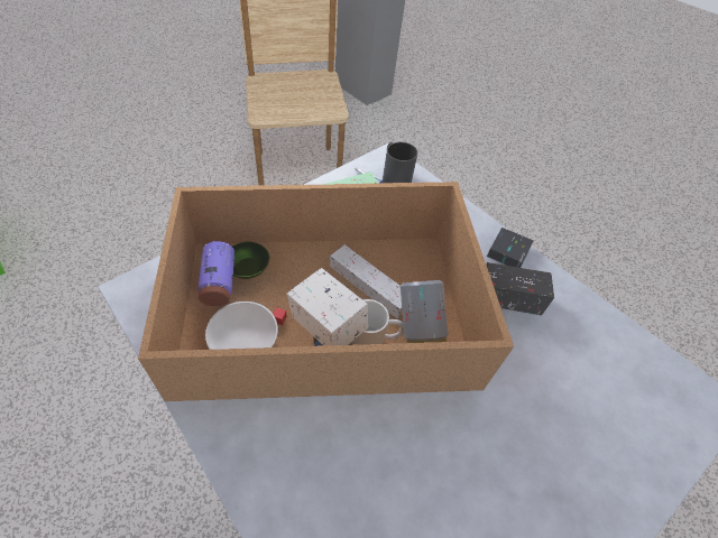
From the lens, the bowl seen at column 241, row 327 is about 0.93 m away.
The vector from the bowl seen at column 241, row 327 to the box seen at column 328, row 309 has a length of 0.25 m.
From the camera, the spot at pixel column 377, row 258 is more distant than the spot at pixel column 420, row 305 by 0.24 m.
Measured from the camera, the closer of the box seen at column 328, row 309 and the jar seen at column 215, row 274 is the box.
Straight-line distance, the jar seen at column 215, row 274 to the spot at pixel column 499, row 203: 1.84 m.
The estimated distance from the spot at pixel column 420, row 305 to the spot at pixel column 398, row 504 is 0.33 m.
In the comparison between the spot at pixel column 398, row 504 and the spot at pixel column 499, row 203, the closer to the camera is the spot at pixel column 398, row 504.
